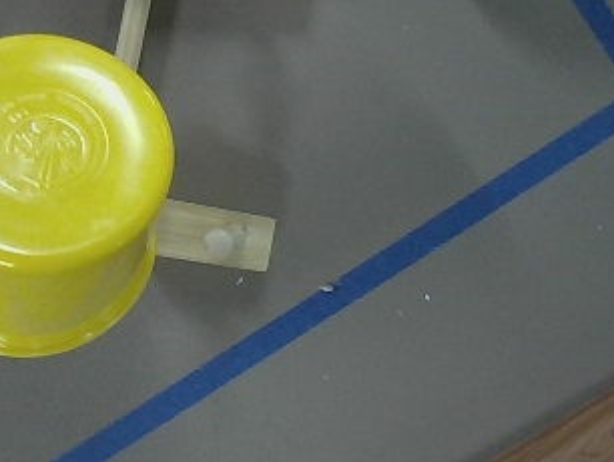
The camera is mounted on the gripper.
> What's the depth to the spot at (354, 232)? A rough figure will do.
~34 centimetres
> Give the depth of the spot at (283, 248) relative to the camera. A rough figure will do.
~34 centimetres
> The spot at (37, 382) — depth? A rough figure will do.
~34 centimetres
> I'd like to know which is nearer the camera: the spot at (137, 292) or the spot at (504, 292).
The spot at (137, 292)
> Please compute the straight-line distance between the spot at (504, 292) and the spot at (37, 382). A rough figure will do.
~17 centimetres
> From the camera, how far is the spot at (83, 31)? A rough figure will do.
~34 centimetres
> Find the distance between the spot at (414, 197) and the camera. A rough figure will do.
~34 centimetres
